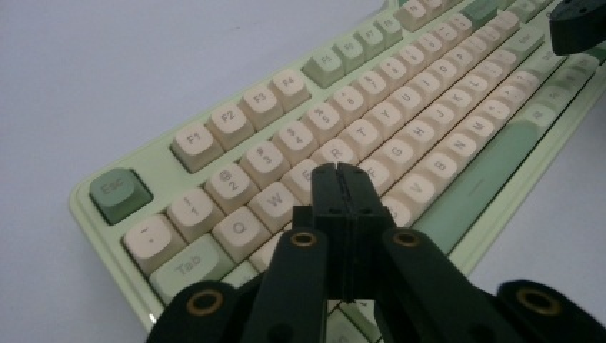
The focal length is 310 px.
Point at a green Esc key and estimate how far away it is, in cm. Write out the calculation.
Location: (120, 195)
Endpoints: (106, 173), (132, 212)
Size in the image = √((132 − 106)² + (212 − 173)²) = 47 px
True size ≈ 1.9 cm
Distance from the camera = focal length × true size / size in the image = 310 × 1.9 / 47 = 12.5 cm
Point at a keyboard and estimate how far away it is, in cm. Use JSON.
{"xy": [436, 99], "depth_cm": 18.2}
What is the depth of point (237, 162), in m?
0.148
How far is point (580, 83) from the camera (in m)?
0.192
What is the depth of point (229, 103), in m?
0.150
